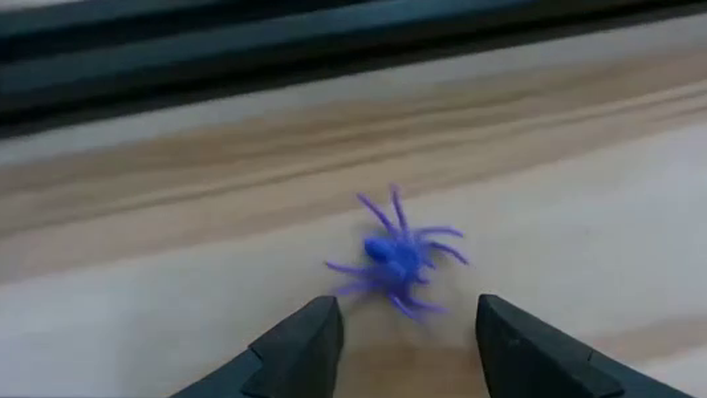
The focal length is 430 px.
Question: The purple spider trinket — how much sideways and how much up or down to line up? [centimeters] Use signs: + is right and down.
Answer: -0.3, -1.5

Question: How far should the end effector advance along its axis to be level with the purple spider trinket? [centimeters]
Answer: 0.8

